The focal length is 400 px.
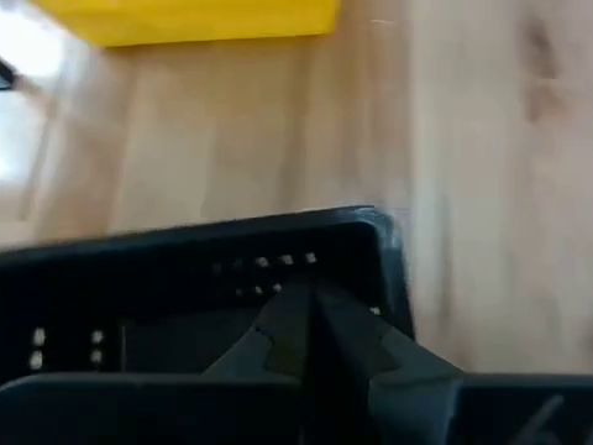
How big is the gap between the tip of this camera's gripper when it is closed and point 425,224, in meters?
0.067

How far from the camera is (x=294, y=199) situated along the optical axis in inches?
6.57

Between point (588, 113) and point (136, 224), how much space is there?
0.190 meters

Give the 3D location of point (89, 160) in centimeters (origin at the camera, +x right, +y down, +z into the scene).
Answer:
(-9.9, -3.0, 18.7)

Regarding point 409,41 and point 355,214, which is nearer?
point 355,214

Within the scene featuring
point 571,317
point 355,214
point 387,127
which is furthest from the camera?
point 387,127

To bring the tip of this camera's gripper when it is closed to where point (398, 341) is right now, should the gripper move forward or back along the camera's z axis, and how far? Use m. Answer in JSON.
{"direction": "back", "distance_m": 0.041}

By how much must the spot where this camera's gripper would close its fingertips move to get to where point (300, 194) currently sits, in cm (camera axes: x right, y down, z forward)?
(-0.3, -3.2, 5.7)

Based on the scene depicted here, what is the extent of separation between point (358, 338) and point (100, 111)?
0.591ft

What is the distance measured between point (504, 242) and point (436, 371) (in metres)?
0.107

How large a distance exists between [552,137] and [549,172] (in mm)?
15

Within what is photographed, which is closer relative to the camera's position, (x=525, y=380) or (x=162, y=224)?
(x=525, y=380)

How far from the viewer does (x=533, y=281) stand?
0.477ft

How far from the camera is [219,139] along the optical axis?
18.0 centimetres

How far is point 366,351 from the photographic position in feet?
0.216

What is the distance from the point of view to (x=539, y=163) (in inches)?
6.17

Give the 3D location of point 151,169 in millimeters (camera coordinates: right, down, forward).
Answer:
(-67, -24, 181)

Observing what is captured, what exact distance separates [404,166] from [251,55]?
0.090m

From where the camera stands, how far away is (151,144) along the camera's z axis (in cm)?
18.5

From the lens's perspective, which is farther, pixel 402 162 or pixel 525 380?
pixel 402 162

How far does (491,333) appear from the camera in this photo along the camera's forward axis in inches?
5.61

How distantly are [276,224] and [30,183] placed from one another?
0.507 ft

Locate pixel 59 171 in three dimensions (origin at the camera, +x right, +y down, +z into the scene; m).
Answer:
(-0.115, -0.025, 0.188)

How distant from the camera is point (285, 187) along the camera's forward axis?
16.9 cm

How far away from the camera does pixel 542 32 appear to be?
0.563 feet

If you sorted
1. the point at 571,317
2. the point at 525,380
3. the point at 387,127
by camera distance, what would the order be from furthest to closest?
the point at 387,127 > the point at 571,317 > the point at 525,380

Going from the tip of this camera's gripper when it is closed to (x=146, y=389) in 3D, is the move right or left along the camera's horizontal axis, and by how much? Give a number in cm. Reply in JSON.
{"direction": "left", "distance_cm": 1.8}
